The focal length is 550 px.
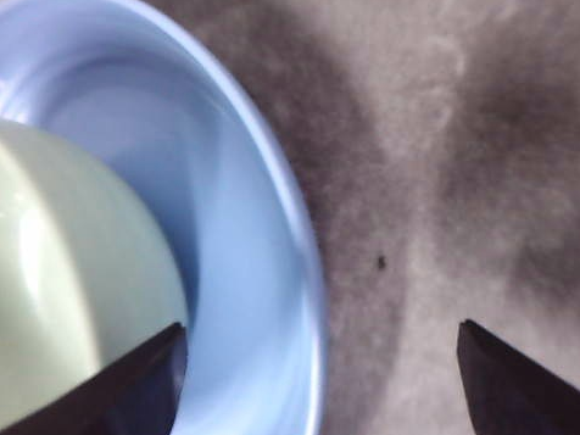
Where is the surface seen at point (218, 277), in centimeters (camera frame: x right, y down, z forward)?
(-2.3, 1.9, 18.0)

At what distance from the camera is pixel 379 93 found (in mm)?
145

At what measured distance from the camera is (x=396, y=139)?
0.144 metres

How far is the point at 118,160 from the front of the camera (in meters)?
0.199

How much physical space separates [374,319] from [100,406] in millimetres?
85

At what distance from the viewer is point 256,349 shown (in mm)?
176

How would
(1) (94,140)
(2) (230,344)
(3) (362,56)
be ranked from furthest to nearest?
(1) (94,140)
(2) (230,344)
(3) (362,56)

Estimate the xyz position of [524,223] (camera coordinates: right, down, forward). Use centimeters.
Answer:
(5.6, 0.1, 13.0)

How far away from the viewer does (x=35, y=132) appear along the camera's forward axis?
0.500ft

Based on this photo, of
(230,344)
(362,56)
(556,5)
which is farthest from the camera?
(230,344)

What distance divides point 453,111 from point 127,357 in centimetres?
9.4

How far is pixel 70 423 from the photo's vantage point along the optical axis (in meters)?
0.084

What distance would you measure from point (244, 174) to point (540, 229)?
0.083 m

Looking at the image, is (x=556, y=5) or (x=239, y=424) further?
(x=239, y=424)

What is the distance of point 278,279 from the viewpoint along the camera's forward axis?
0.166 metres

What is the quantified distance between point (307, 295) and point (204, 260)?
0.186 ft

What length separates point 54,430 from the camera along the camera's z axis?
0.081 meters

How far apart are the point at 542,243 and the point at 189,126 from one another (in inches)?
4.37

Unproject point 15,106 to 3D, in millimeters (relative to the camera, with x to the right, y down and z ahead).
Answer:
(-103, -42, 213)

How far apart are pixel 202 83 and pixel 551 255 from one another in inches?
4.23

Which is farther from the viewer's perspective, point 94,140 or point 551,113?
point 94,140

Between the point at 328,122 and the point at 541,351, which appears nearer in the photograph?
the point at 541,351

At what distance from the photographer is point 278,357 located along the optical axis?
6.76 inches
